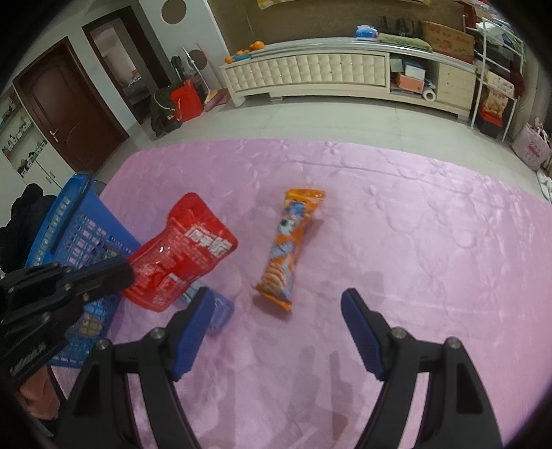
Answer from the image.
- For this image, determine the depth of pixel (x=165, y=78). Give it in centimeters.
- 225 centimeters
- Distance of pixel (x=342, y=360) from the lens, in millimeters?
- 133 millimeters
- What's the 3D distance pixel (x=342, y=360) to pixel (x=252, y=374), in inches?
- 3 inches
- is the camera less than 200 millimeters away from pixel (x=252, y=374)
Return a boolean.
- true
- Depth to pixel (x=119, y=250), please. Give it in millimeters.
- 203 millimeters
